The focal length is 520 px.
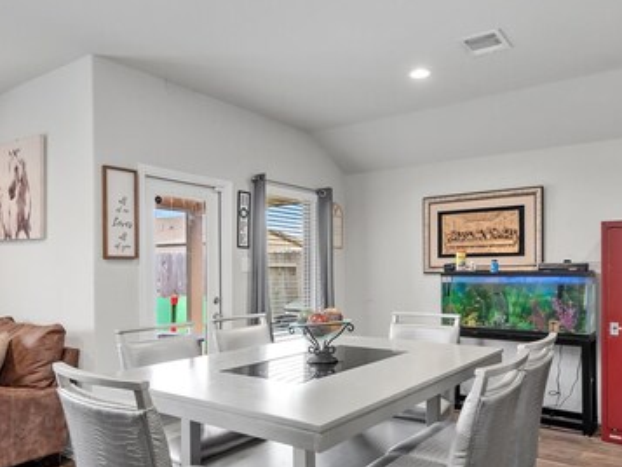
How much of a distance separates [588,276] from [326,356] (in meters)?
2.79

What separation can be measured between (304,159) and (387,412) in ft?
12.6

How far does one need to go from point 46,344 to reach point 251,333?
1.33m

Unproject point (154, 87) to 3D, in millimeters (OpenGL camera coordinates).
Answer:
(-1122, 1032, -3864)

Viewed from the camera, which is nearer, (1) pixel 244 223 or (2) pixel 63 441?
(2) pixel 63 441

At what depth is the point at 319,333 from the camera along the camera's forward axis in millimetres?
2385

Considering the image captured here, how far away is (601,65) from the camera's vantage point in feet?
11.8

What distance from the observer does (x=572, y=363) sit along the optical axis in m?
4.39

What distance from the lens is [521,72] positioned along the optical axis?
374 cm

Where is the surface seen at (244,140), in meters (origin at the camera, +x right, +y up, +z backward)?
(-0.57, 0.79, -4.59)

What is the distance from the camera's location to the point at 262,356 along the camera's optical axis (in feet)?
8.14

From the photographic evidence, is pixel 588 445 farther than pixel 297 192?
No

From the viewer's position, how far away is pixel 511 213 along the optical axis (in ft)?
15.5

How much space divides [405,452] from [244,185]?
3082 mm

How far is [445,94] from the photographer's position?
4224mm

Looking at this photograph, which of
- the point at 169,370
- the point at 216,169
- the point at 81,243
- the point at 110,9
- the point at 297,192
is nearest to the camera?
the point at 169,370

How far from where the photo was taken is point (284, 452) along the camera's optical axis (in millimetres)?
2292

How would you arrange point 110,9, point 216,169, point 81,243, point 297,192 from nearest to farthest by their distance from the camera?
point 110,9, point 81,243, point 216,169, point 297,192

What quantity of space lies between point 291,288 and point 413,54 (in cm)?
258

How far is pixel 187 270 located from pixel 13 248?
128cm

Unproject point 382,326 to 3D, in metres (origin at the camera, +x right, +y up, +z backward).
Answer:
(0.76, -1.00, -5.50)

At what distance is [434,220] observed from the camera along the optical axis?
5.17 metres

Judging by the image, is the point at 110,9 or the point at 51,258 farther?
the point at 51,258
